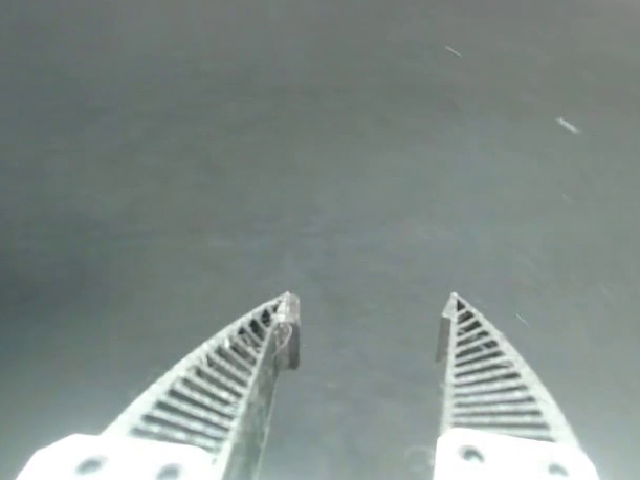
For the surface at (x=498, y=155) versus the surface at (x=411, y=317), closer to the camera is the surface at (x=411, y=317).
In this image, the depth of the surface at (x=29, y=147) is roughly 31 cm.
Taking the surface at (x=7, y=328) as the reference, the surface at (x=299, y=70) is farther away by 9 cm.
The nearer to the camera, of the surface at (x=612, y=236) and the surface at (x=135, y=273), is the surface at (x=135, y=273).
